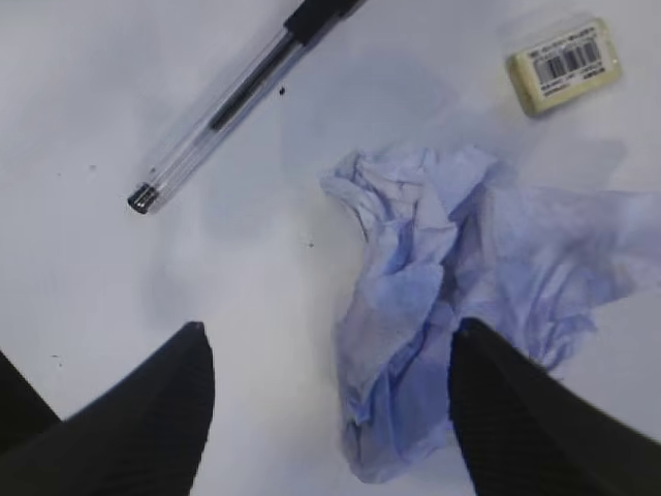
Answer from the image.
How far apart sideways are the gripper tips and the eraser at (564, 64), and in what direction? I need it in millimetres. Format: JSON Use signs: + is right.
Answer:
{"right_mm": 83}
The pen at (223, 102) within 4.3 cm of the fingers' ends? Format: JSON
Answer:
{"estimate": false}
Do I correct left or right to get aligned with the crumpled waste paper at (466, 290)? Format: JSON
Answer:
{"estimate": "right"}
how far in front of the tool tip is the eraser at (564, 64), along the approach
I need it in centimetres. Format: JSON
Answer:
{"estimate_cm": 8.1}
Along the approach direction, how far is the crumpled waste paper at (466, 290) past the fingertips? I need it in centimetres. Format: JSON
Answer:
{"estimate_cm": 3.4}
